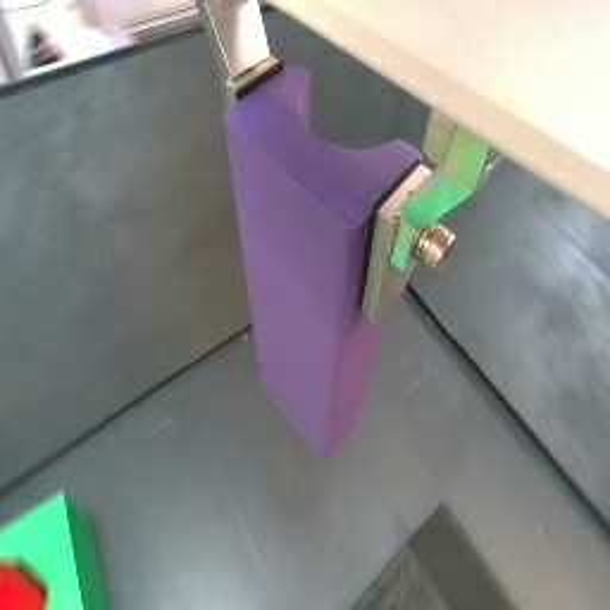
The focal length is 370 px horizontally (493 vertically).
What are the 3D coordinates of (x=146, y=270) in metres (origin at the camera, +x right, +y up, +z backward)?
(-0.135, 0.023, -0.331)

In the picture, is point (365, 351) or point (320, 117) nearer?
point (365, 351)

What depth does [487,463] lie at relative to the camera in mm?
336

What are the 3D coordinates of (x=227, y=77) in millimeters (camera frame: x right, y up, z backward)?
(-25, 60, -130)

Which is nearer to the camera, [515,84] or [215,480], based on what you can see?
[515,84]

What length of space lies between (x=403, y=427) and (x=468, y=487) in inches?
2.57

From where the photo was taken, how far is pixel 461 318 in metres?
0.38

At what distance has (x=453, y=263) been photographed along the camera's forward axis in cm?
39.3

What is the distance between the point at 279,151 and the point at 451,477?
296 mm

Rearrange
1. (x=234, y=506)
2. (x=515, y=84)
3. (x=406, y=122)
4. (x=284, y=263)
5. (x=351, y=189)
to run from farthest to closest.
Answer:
(x=406, y=122) → (x=234, y=506) → (x=284, y=263) → (x=351, y=189) → (x=515, y=84)

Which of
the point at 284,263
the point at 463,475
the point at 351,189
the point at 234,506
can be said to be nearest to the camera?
the point at 351,189

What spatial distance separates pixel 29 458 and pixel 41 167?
0.18 meters

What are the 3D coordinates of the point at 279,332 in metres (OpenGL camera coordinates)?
(-0.009, -0.010, -0.182)

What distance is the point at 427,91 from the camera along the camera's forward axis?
7.2 cm

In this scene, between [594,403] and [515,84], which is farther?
[594,403]

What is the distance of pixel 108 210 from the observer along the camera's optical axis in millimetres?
312

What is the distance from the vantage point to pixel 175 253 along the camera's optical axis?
0.34 m

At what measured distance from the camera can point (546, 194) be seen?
35.2cm

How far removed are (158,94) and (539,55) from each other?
12.88 inches

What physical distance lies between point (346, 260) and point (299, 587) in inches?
9.55

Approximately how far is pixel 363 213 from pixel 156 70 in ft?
0.95

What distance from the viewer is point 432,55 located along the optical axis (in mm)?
68

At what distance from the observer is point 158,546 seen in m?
0.29
